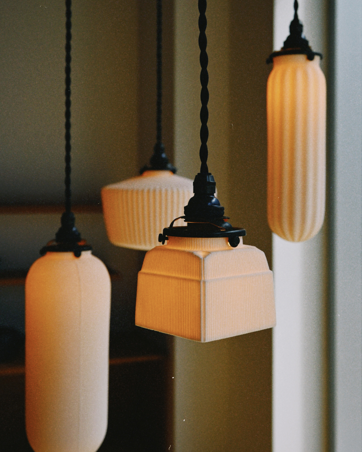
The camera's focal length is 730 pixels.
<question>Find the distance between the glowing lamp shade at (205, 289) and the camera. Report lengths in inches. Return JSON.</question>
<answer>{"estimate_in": 29.9}</answer>
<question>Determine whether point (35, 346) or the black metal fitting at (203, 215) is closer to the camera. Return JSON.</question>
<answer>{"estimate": "black metal fitting at (203, 215)"}</answer>
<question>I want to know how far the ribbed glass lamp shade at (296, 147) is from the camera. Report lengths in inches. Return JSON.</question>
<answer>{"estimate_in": 38.4}</answer>
